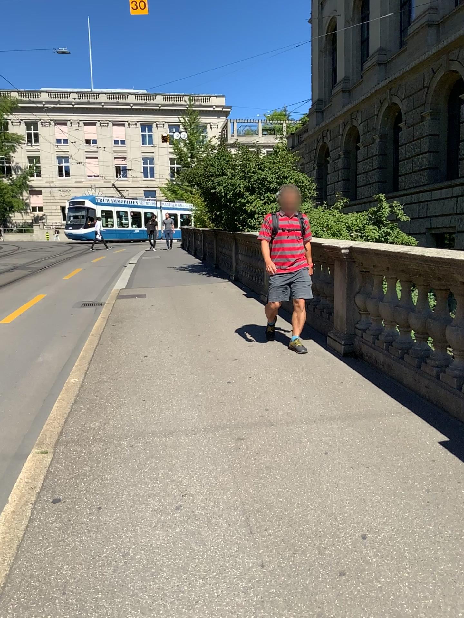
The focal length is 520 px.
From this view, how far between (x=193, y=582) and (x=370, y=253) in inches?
120

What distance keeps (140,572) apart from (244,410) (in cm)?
173

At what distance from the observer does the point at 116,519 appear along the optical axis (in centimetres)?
238

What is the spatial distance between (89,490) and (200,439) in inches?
31.2

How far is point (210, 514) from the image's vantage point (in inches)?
94.6

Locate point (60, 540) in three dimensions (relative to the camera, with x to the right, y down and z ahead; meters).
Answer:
(-0.75, 1.02, 2.25)

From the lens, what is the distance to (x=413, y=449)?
116 inches

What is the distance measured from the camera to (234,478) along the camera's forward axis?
8.96 ft

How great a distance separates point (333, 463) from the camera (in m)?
2.83

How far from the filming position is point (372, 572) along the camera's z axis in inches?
77.9

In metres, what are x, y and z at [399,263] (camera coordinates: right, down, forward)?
(1.28, -0.34, 3.98)

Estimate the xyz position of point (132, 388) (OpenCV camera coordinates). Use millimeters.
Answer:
(-794, 648, 4090)

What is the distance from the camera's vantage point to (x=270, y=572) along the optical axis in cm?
200

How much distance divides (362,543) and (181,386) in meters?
2.27

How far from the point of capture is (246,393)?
4008mm

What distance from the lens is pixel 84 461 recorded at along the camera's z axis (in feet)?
9.71

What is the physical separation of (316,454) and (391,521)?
709mm
